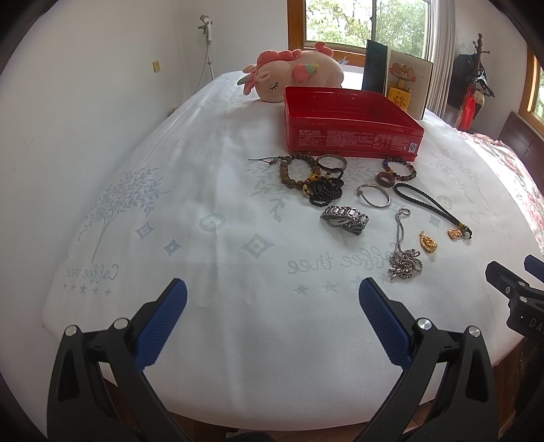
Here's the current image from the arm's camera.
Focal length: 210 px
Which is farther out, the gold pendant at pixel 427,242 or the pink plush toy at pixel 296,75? The pink plush toy sits farther back.
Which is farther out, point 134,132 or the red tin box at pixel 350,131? Point 134,132 sits farther back.
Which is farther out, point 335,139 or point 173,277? Point 335,139 sits farther back.
